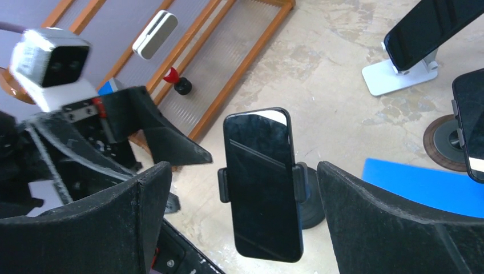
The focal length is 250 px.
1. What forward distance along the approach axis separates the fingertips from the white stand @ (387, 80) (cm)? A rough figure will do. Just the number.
29
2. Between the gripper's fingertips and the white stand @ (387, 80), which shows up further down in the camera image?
the gripper's fingertips
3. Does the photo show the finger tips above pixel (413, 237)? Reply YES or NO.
YES
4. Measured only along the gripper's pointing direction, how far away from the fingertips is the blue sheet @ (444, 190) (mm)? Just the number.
89
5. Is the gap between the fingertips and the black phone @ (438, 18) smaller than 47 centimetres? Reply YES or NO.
YES
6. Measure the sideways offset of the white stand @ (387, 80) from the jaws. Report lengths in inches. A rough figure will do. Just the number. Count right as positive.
+10
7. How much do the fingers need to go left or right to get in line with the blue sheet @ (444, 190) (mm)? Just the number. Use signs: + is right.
+298
